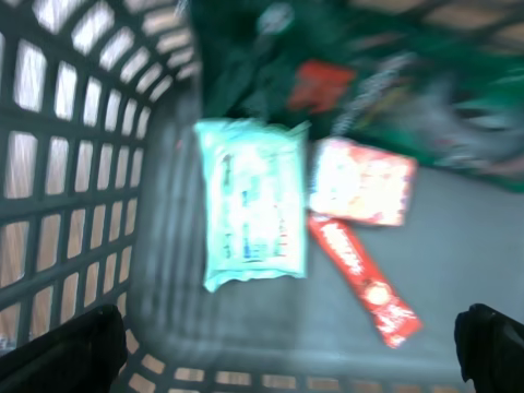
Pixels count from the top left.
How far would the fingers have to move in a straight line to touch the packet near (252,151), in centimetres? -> 17.6
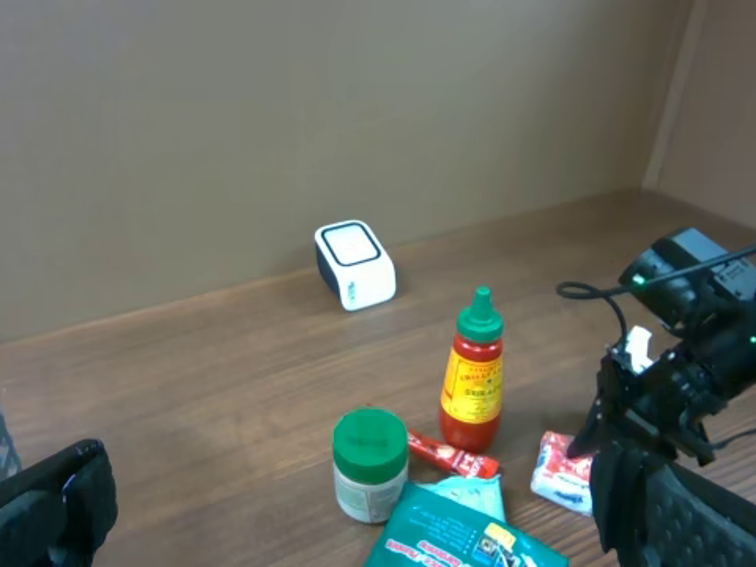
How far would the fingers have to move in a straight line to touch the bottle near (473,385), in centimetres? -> 39.5
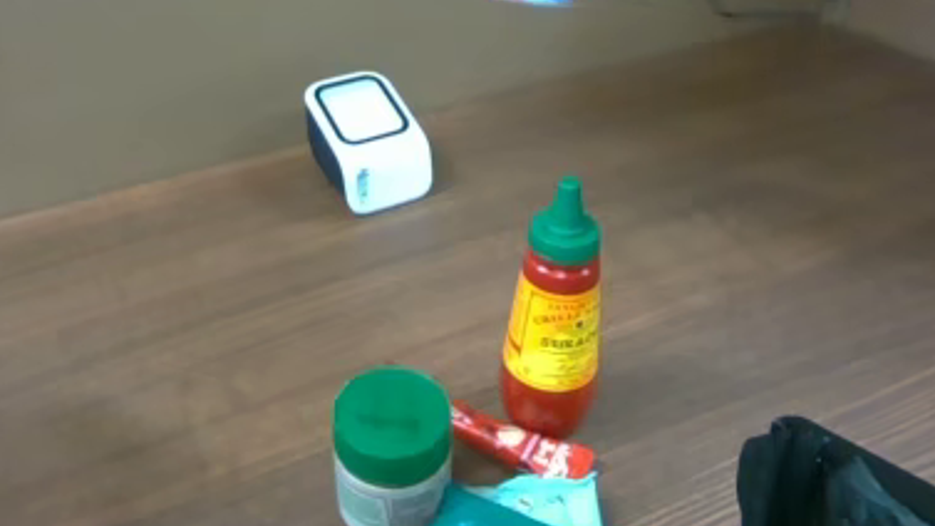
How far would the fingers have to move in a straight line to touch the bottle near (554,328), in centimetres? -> 39.4
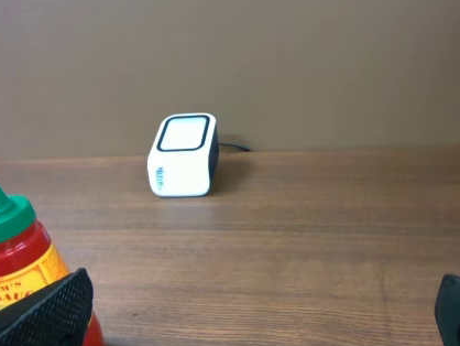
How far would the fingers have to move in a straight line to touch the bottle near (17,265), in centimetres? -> 19.0
